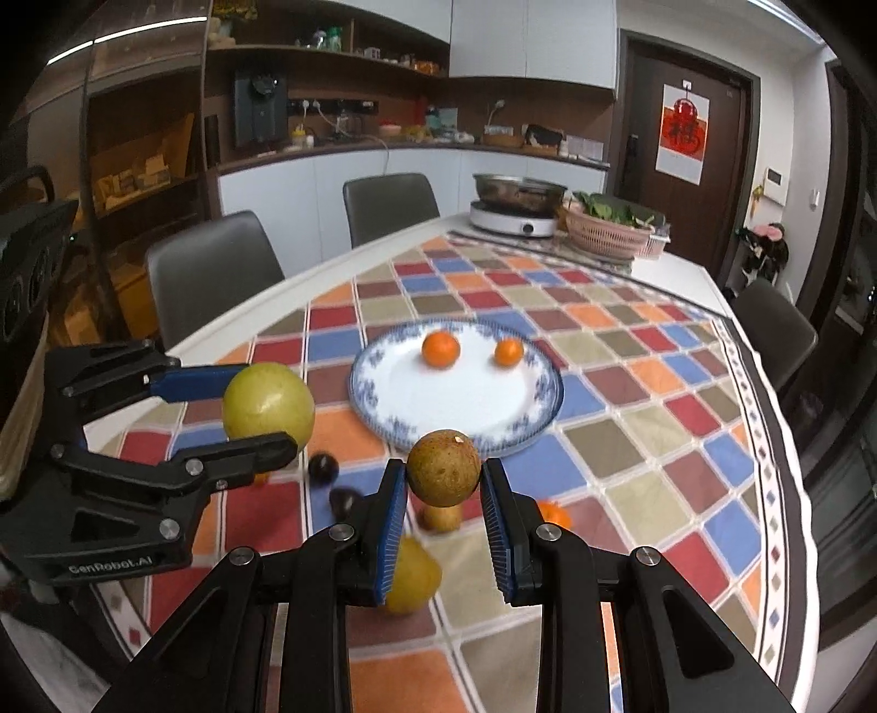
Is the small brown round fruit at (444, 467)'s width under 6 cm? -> yes
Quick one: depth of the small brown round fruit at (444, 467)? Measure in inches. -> From the lens, the small brown round fruit at (444, 467) is about 4.3 in away.
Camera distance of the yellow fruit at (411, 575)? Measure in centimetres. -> The estimated depth of the yellow fruit at (411, 575) from the camera is 16.0 cm.
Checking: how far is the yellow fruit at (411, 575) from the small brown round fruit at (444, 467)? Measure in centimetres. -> Measured in 3D, the distance from the yellow fruit at (411, 575) to the small brown round fruit at (444, 467) is 9.5 cm.
